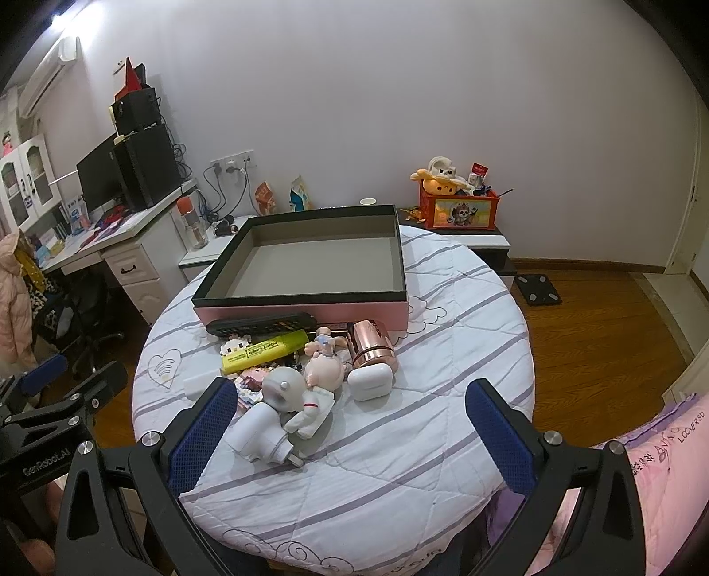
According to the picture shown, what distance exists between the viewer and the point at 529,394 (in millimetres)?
240

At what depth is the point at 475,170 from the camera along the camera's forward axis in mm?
1066

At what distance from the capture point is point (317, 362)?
261 mm

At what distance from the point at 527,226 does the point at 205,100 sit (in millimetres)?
1825

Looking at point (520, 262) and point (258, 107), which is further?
point (520, 262)

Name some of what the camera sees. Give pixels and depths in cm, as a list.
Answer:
- rose-gold cylinder (372, 344): 26.7 cm
- white earbud case (370, 383): 24.6 cm
- orange toy crate (459, 208): 102.5 cm
- black remote (262, 325): 30.1 cm
- striped white cloth (399, 465): 20.8 cm
- yellow highlighter (265, 351): 29.0 cm

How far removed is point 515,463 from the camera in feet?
0.205

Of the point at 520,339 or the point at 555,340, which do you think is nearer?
the point at 520,339

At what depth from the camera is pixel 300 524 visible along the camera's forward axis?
0.173 meters

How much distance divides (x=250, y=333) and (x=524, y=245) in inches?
63.61

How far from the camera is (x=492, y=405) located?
83mm

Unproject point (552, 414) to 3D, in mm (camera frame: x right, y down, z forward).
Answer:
(824, 449, 816)

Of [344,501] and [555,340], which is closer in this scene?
[344,501]

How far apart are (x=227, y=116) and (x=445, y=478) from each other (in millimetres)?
1455

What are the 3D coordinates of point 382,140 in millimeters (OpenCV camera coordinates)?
(147, -735, 1066)

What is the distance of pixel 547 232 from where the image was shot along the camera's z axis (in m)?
1.282

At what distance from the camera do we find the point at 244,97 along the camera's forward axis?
91.3 centimetres

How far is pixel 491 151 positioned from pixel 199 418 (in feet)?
4.688
